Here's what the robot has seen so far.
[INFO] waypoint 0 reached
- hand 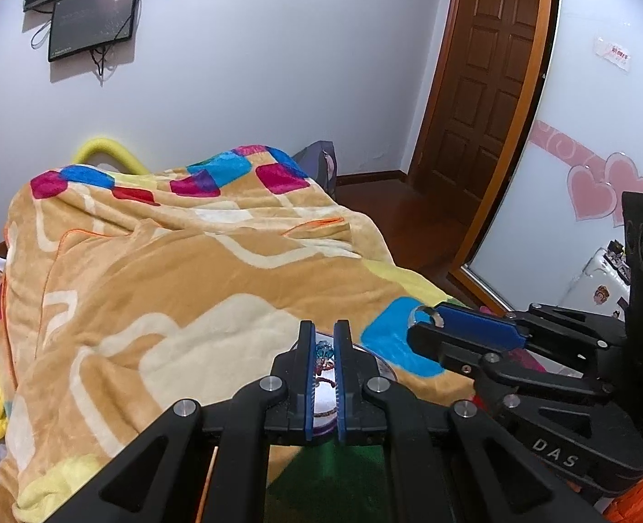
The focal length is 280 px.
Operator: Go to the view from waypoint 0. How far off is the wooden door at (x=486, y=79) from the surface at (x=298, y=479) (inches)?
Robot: 80.1 inches
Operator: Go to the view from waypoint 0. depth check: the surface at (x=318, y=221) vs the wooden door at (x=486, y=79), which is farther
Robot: The wooden door at (x=486, y=79)
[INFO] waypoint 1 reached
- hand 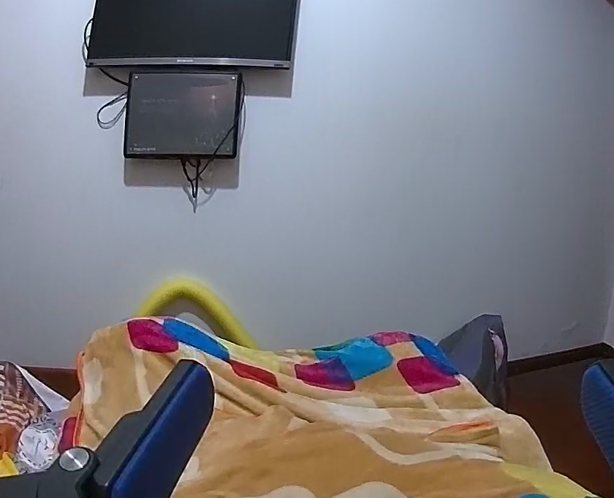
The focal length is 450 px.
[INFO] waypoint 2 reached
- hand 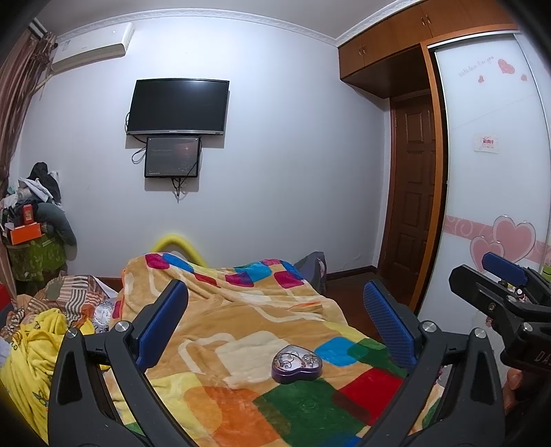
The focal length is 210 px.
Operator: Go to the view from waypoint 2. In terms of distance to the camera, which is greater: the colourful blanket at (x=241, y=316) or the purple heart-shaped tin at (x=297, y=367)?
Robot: The colourful blanket
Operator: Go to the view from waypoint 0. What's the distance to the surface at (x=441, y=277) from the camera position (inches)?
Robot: 52.8 inches
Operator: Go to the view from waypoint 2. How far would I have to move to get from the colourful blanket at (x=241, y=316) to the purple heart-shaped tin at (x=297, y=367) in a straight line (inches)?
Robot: 8.5 inches
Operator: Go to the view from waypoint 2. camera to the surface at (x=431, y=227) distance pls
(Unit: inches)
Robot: 39.6 inches
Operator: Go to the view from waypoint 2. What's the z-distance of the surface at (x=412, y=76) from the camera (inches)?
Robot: 49.1 inches
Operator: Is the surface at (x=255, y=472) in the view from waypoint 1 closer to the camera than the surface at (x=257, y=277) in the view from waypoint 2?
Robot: Yes
